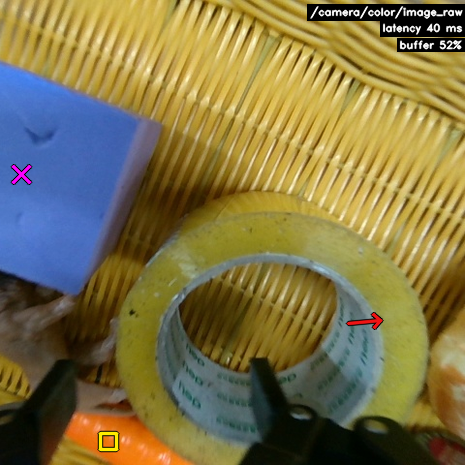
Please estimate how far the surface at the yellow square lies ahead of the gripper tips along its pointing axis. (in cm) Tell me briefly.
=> It's 1.3 centimeters.
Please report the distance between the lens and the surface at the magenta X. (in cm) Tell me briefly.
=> It's roughly 11.4 centimeters from the lens.
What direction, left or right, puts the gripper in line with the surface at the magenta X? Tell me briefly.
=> The surface at the magenta X? left.
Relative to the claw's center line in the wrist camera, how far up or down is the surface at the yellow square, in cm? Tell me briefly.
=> 4.3 centimeters down relative to the gripper axis.
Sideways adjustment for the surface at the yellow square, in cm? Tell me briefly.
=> Looks like 2.8 centimeters to the left.
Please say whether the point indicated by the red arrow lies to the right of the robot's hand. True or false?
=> True.
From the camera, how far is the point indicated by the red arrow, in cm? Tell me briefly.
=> About 12.3 centimeters from the camera.
